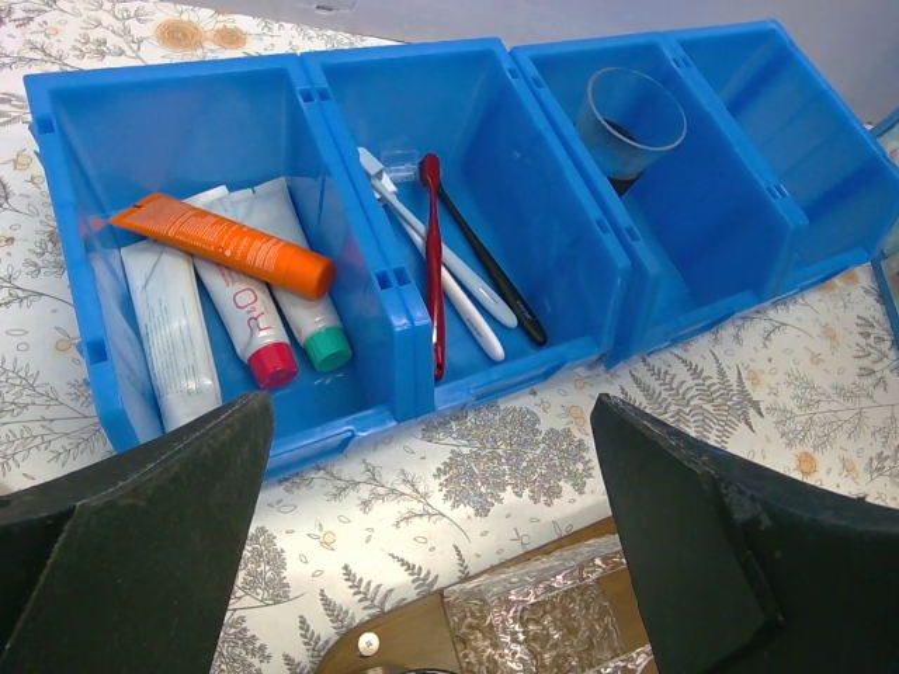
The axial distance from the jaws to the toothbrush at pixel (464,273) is 0.233 metres.
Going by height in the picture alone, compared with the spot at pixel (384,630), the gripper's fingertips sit higher.
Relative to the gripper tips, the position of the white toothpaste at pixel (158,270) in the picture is higher.
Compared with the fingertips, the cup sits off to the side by 0.175 metres to the right.
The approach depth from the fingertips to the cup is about 0.392 metres.
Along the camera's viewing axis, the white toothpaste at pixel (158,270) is 0.363 metres out.
